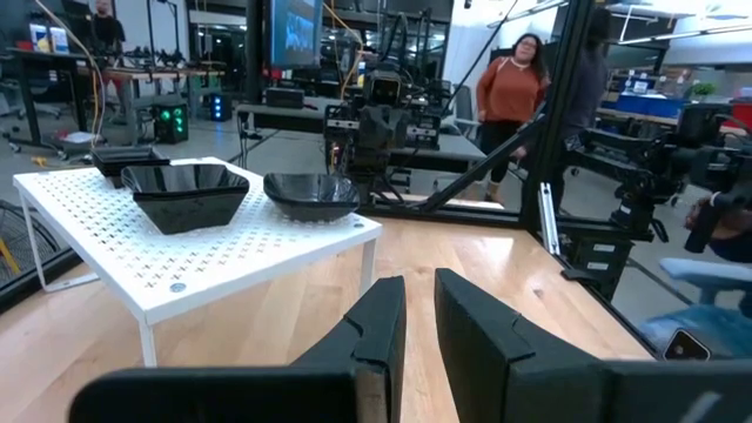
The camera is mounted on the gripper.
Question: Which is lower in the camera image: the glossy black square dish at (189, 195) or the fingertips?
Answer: the fingertips

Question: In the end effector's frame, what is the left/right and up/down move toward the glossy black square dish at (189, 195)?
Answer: left by 15.8cm, down by 3.0cm

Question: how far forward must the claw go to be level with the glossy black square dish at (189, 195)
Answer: 18.4cm

